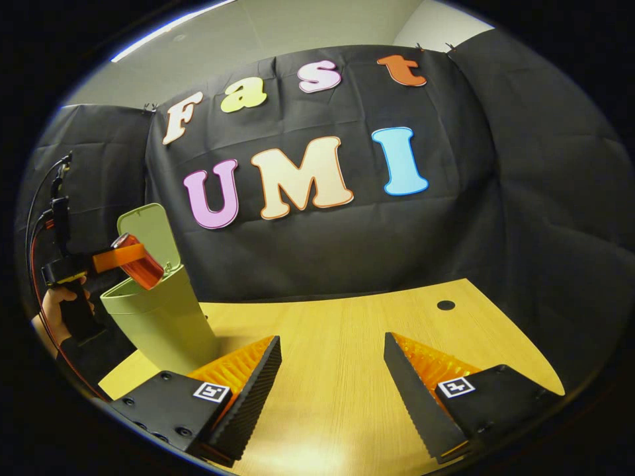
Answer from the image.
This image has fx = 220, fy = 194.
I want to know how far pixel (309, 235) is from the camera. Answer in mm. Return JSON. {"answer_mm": 769}
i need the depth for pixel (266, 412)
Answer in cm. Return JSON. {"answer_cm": 24.6}
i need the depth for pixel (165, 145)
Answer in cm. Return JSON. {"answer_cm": 85.3}
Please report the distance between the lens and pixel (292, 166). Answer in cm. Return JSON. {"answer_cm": 75.4}
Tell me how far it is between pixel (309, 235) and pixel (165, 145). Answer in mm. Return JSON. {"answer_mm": 985}
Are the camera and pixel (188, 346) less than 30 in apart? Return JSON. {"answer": true}
